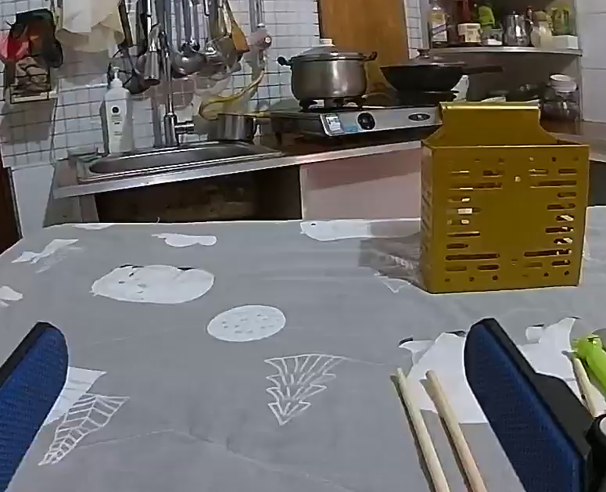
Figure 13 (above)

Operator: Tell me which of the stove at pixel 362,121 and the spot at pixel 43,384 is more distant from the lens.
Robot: the stove at pixel 362,121
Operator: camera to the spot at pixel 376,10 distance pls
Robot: ~184.3cm
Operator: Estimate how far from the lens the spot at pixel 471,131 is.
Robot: ~45.2cm
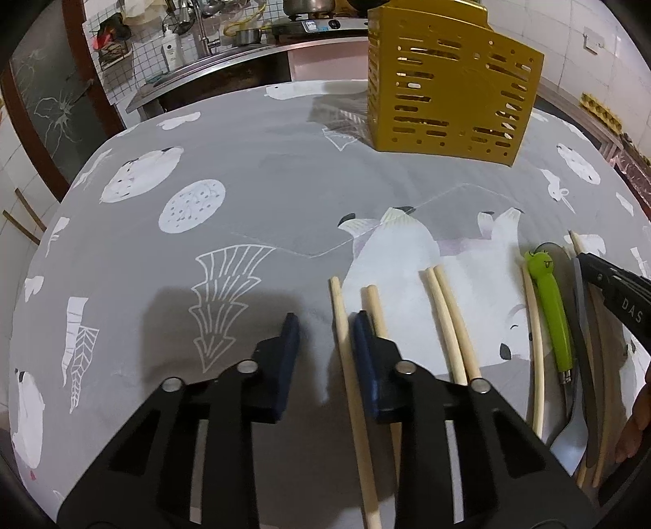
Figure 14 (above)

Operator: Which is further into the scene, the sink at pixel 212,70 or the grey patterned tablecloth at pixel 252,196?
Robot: the sink
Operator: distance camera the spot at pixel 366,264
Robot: ~14.2cm
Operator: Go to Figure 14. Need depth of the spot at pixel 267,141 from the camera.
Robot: ~22.1cm
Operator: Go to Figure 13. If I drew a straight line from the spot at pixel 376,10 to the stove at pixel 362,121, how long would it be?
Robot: ~79.6cm
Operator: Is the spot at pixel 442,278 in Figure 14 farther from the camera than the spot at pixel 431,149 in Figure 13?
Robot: no
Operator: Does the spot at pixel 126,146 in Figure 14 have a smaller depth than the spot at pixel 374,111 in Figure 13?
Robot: yes
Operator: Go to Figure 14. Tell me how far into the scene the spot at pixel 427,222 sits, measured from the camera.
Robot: ~15.8cm
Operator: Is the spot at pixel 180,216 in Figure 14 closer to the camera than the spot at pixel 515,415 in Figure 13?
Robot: no
